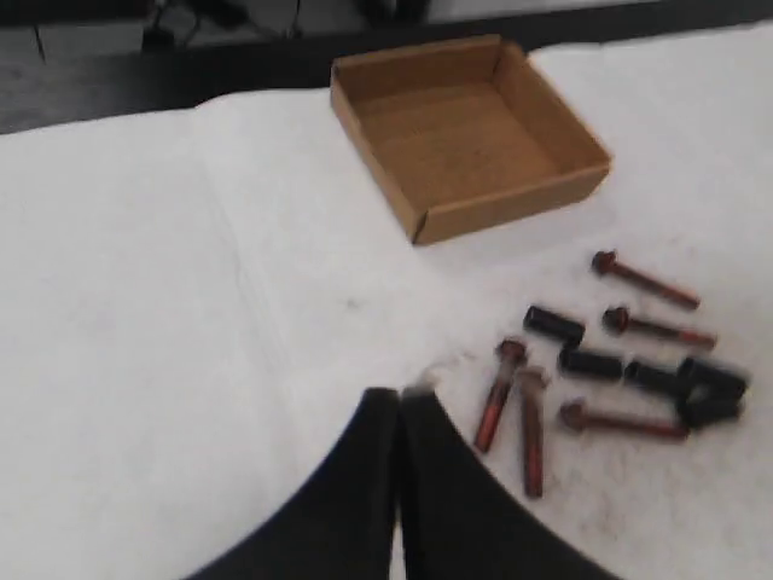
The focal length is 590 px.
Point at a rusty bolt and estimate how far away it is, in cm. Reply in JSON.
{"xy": [619, 320], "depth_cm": 35.3}
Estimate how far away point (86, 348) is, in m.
0.312
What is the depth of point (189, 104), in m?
0.404
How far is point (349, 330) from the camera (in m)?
0.334
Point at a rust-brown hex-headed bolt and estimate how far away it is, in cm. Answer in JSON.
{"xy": [511, 351], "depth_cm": 33.4}
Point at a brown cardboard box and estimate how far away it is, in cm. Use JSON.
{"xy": [471, 145], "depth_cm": 41.6}
